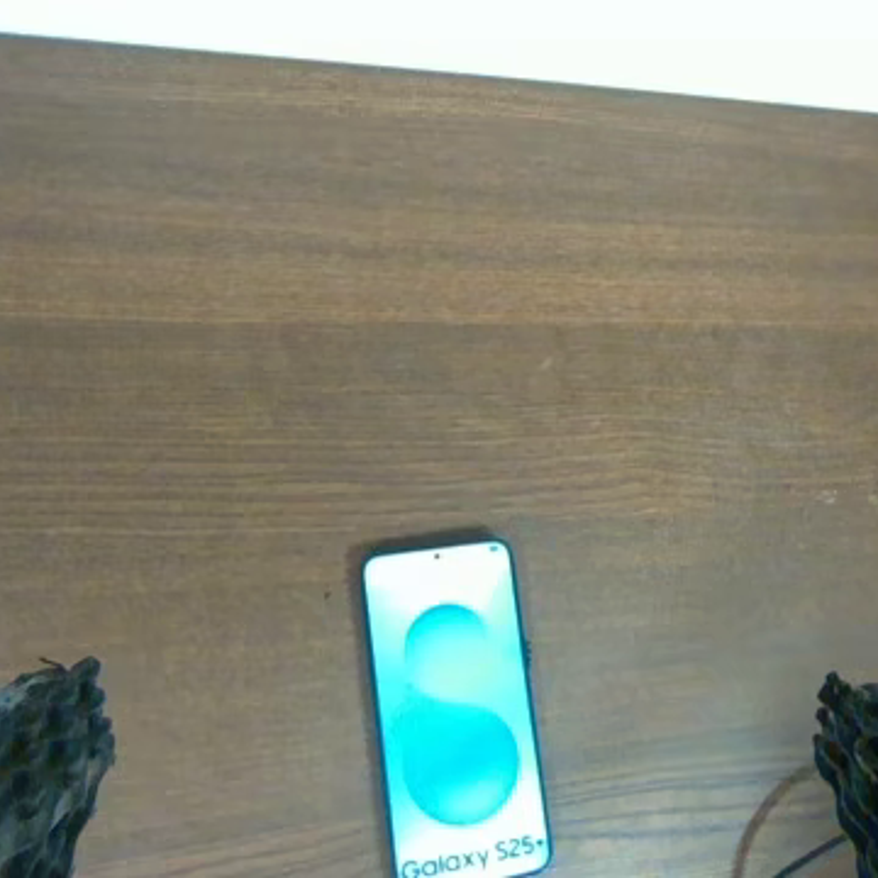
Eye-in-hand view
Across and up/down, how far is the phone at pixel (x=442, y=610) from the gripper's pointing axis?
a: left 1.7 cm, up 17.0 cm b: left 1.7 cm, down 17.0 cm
b

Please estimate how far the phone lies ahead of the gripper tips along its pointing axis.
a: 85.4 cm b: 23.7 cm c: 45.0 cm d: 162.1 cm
b

